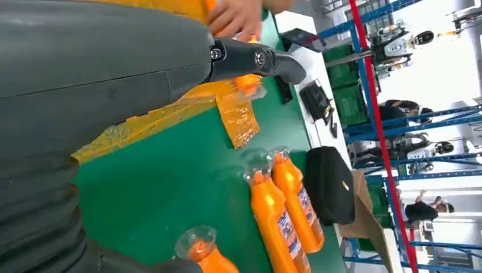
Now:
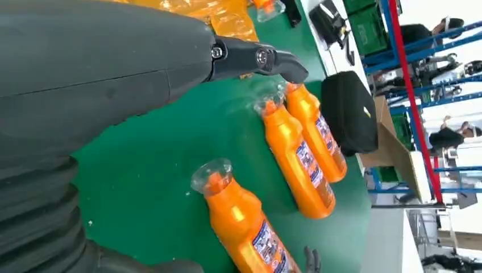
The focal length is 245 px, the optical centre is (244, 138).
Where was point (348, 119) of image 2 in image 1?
[327, 191]
